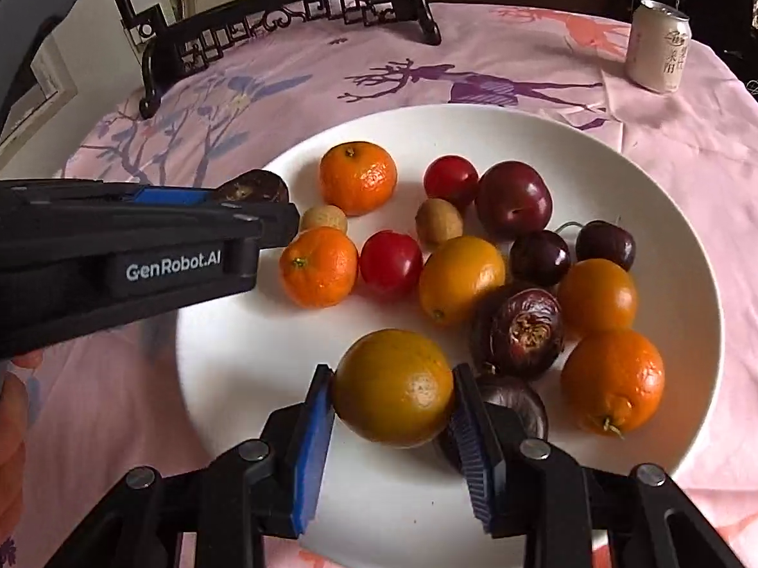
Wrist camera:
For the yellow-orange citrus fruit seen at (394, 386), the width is 3.4 centimetres.
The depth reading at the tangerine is 20.5 centimetres.
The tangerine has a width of 4.3 centimetres.
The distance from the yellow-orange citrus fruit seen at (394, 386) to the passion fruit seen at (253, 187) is 11.9 centimetres.
